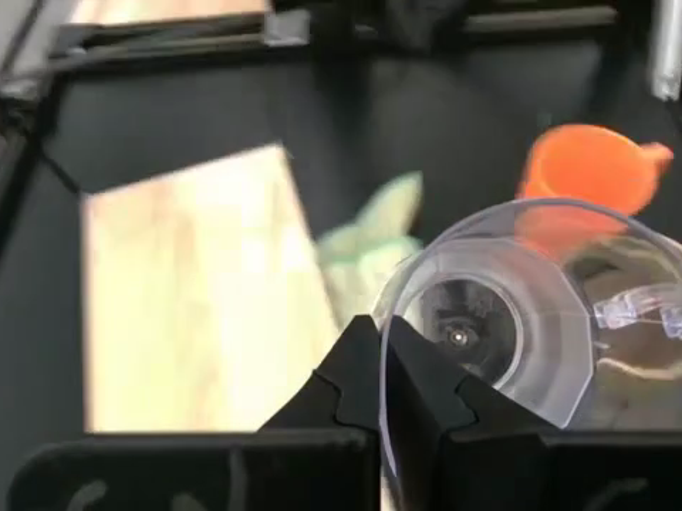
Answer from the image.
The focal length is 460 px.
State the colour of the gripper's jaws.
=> The gripper's jaws are black.
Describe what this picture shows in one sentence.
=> A black gripper holds the rim of a clear plastic cup above a dark surface with a pale wooden board, an orange cup and a light greenish cloth-like item on it.
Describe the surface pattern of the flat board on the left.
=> The board has a light wood-grain pattern.
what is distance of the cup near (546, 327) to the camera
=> From where the picture was taken, the cup near (546, 327) is about 14.3 cm away.
